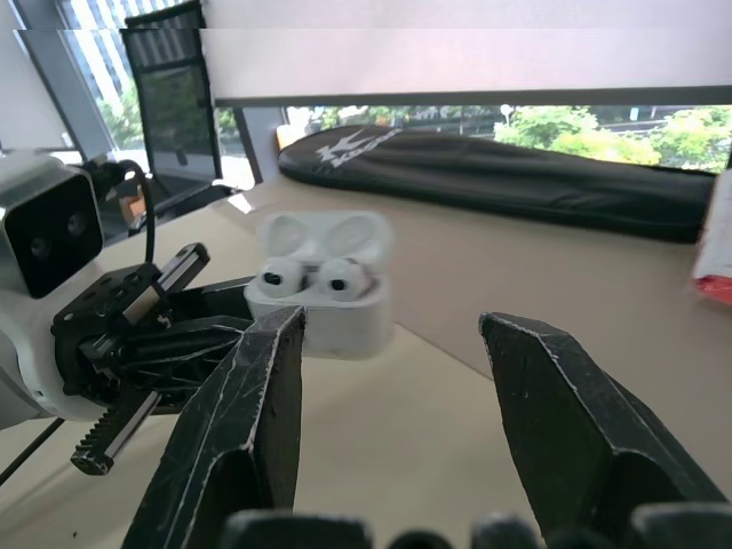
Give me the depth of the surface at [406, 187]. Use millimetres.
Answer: 532 mm
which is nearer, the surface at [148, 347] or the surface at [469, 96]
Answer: the surface at [148, 347]
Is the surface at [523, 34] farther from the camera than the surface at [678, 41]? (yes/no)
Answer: yes
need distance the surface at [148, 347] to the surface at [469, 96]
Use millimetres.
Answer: 800 mm
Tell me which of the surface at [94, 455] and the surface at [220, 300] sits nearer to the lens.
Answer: the surface at [94, 455]
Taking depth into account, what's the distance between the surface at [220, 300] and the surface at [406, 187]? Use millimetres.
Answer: 368 mm
